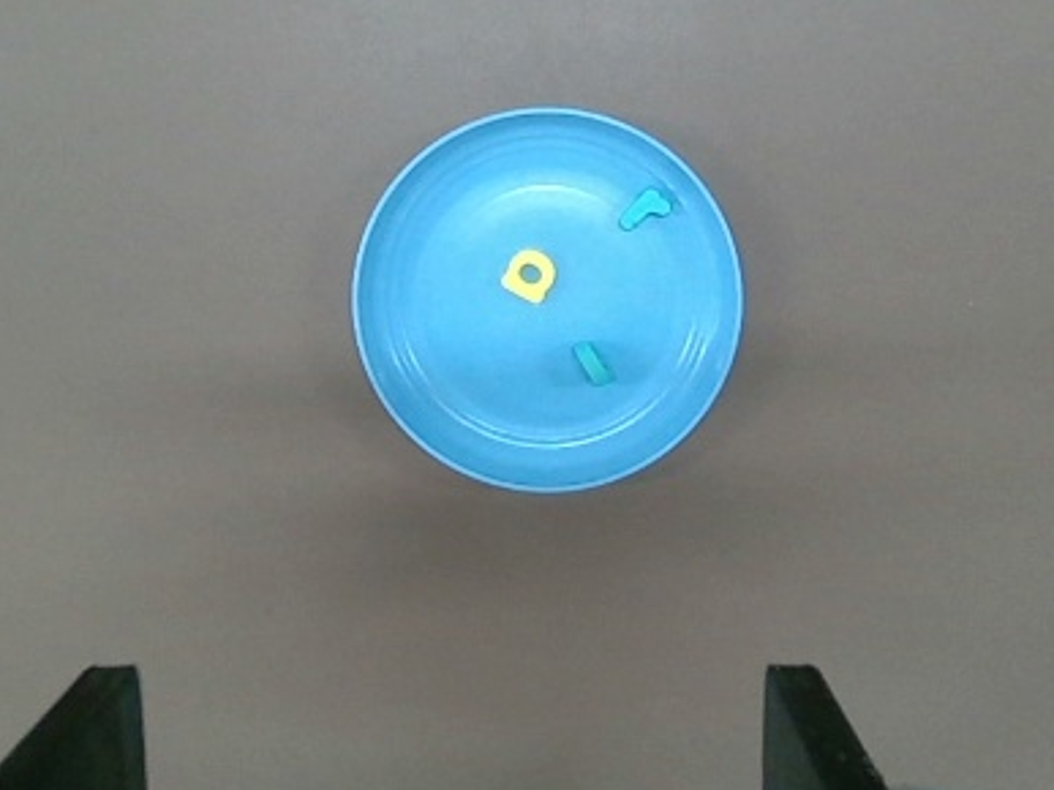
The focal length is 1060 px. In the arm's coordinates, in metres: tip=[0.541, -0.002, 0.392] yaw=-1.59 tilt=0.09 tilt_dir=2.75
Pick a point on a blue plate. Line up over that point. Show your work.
Blue plate: pixel (548, 292)
Spot straight below the gripper: (528, 278)
Offset right in the picture ~ 0.010 m
Offset up in the picture ~ -0.008 m
Picture right, in the arm's axes = (cos(yaw), sin(yaw)) = (cos(-1.59), sin(-1.59)) = (-0.019, -1.000)
Picture up, in the arm's axes = (-sin(yaw), cos(yaw)) = (1.000, -0.019)
Move = offset right * picture right + offset up * picture up = 0.010 * (-0.019, -1.000) + (-0.008) * (1.000, -0.019) = (-0.008, -0.010) m
Goal = tip + move = (0.541, -0.002) + (-0.008, -0.010) = (0.533, -0.012) m
Distance to move = sqrt((-0.008)**2 + (-0.010)**2) = 0.013 m
Lined up before moving (within 0.02 m)? 0.013 < 0.02, so yes
